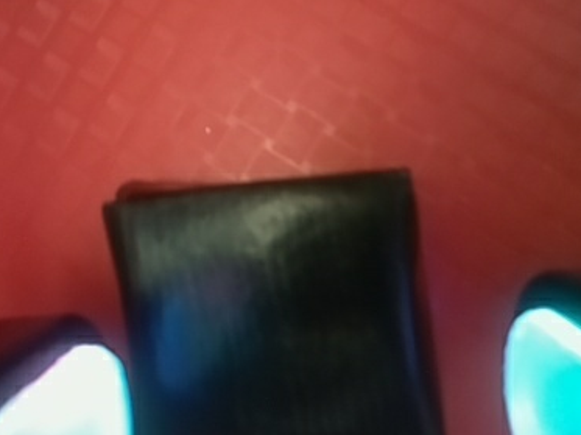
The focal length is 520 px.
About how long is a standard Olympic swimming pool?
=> An Olympic swimming pool is 50 metres long.
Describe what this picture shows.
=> A dark, box-like object with a slightly shiny top lies on a red patterned surface, between two gripper fingers with bright, pale teal areas.
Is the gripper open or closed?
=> The gripper is open, with its fingers apart at the left and right edges.
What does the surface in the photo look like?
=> It is a red surface with a faint criss-cross pattern.
depth from camera for pixel (251, 429)
Use mm. Answer in a sentence.
=> The camera is 82 millimetres from pixel (251, 429).
What distance separates the box seen at (273, 317) from the camera? Use mm. Answer in a sentence.
=> It's roughly 80 millimetres from the lens.
